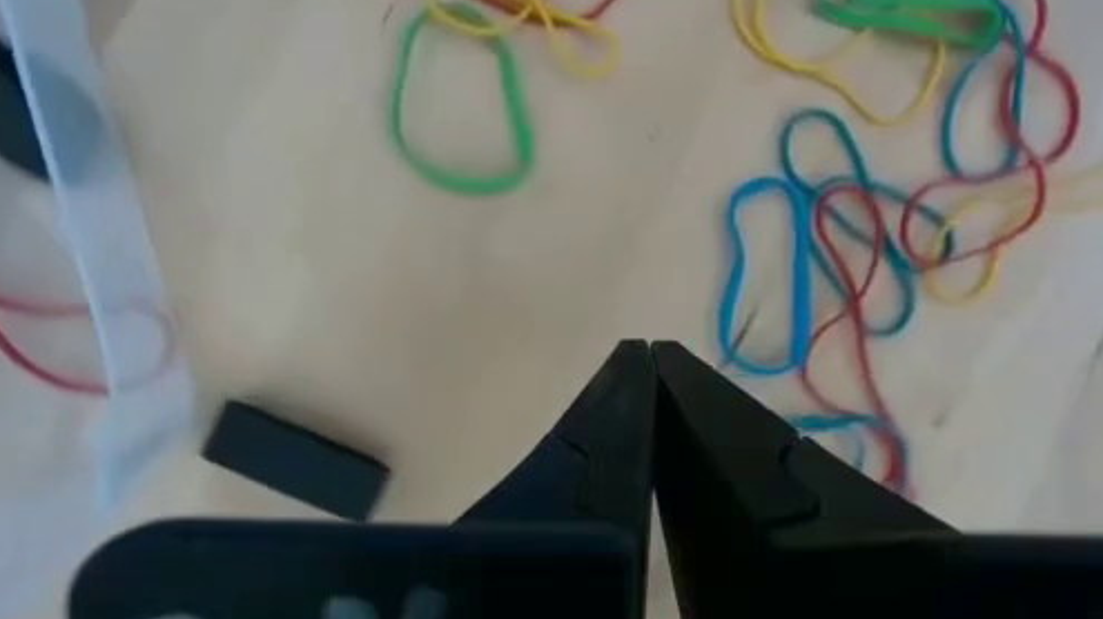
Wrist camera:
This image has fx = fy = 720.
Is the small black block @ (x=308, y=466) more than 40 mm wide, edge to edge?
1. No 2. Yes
1

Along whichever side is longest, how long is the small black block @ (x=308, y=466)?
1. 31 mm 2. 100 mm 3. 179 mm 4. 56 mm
4

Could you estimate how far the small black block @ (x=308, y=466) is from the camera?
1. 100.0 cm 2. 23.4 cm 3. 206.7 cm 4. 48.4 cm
2

